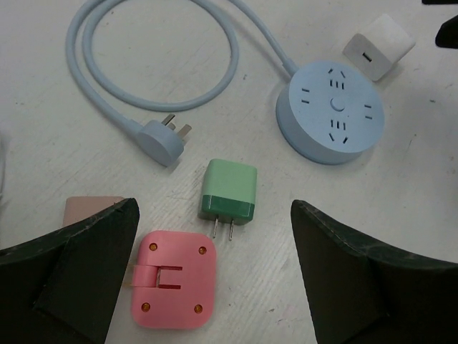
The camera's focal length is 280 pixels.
### Let me know whether the white adapter seen at <330, 107> exceeds 6.1 centimeters in width. Yes or no?
yes

### The pink adapter seen at <174, 279> width? Roughly is fine. Tell me briefly.
Roughly 6 centimeters.

